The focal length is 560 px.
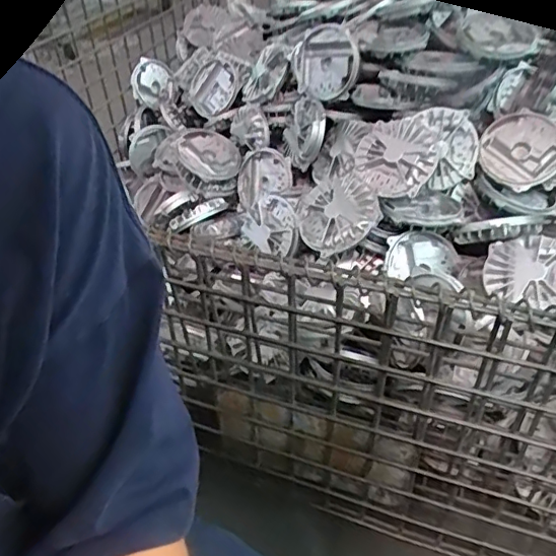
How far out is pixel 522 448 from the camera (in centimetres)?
64.4

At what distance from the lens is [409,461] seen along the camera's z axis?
643 millimetres

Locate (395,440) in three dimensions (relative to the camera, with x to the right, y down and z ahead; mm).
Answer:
(130, 181, 626)

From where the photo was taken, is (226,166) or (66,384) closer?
(66,384)

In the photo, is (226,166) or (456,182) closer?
(456,182)

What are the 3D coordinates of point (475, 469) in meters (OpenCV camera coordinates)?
(0.244, 0.237, 0.699)

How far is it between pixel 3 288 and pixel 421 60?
87.4cm

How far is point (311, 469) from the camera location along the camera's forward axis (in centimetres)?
73.2

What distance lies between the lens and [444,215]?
71.8cm

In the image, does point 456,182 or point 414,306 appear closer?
point 414,306

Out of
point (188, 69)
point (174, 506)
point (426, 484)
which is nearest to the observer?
point (174, 506)

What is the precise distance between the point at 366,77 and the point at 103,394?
0.81m

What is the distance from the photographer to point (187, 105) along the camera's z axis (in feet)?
4.14

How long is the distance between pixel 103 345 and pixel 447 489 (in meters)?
0.58

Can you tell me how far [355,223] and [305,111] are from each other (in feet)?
0.98

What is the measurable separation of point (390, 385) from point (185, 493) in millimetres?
366

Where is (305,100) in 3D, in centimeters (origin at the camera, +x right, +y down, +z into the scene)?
(4.7, -29.6, 94.3)

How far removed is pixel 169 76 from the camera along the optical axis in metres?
1.31

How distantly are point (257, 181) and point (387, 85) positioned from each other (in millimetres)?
259

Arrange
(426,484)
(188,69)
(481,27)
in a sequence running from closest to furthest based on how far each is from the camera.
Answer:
(426,484) < (481,27) < (188,69)

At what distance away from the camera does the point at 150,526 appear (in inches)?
13.20

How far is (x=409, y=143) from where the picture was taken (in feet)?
2.48

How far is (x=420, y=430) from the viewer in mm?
694
